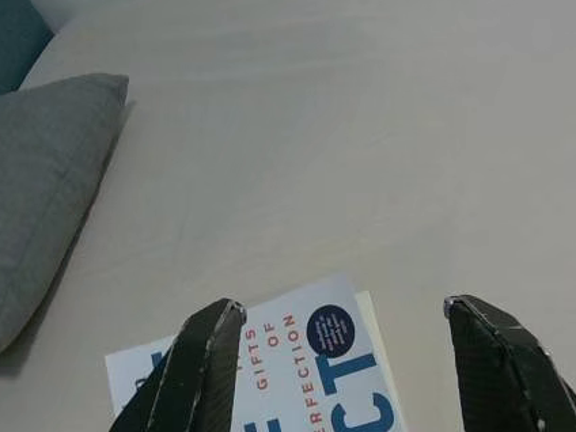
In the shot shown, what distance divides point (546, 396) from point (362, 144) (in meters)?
0.47

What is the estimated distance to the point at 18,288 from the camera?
19.80 inches

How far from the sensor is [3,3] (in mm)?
894

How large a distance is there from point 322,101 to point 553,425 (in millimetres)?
555

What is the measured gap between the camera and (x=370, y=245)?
0.45 m

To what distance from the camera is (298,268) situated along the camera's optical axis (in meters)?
0.46

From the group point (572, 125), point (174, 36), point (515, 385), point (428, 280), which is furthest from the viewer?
point (174, 36)

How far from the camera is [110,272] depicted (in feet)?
1.78

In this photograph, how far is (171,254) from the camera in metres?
0.53

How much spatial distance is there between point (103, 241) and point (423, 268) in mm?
337

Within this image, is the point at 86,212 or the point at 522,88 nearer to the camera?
the point at 522,88

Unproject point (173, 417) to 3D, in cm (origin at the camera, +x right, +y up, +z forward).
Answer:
(-1.5, -2.7, 7.2)

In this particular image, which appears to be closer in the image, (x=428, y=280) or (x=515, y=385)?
(x=515, y=385)

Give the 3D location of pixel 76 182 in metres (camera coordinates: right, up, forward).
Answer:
(-0.231, 0.035, 0.609)

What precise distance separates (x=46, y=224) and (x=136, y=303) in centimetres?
13.6

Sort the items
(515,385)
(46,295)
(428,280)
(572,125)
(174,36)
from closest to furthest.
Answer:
(515,385)
(428,280)
(572,125)
(46,295)
(174,36)

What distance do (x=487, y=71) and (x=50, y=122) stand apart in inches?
18.54

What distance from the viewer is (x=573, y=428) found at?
0.07 metres

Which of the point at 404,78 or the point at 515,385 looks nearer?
the point at 515,385

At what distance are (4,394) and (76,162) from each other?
0.25 metres

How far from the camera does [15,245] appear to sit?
20.41 inches

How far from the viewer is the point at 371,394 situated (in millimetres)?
340

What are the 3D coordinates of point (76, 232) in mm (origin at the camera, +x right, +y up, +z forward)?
(-232, -20, 608)
